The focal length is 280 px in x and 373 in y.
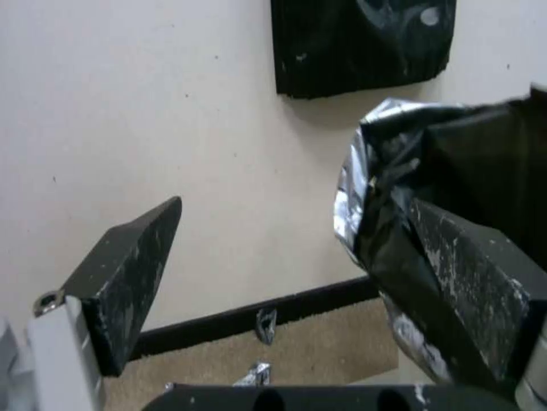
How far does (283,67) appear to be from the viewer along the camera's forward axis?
1.519 ft

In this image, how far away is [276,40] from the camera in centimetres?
45.7

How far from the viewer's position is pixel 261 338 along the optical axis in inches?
25.71

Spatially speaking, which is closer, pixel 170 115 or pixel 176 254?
pixel 170 115

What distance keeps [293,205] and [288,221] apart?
0.102ft

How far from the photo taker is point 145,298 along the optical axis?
96 millimetres

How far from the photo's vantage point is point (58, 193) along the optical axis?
1.663 ft

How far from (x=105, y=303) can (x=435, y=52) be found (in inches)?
21.56

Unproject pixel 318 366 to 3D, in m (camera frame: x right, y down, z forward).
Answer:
(0.097, 0.250, 0.587)

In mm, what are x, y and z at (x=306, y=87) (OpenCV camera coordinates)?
(55, -149, 459)

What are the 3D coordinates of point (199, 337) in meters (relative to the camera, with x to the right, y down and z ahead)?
(-0.177, 0.232, 0.666)

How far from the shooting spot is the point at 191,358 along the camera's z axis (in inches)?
25.42

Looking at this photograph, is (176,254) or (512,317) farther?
(176,254)

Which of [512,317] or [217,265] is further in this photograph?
[217,265]

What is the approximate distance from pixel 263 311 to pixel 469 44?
591 millimetres

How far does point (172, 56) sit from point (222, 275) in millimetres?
347

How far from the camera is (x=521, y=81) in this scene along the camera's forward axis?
21.99 inches

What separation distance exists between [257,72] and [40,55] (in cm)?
34.5

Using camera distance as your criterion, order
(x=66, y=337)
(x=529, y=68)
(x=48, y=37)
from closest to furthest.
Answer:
1. (x=66, y=337)
2. (x=48, y=37)
3. (x=529, y=68)

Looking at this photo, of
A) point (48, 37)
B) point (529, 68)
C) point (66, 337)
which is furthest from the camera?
point (529, 68)

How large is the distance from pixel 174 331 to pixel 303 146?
439mm

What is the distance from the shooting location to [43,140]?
0.47 m

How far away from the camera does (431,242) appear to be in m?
0.11
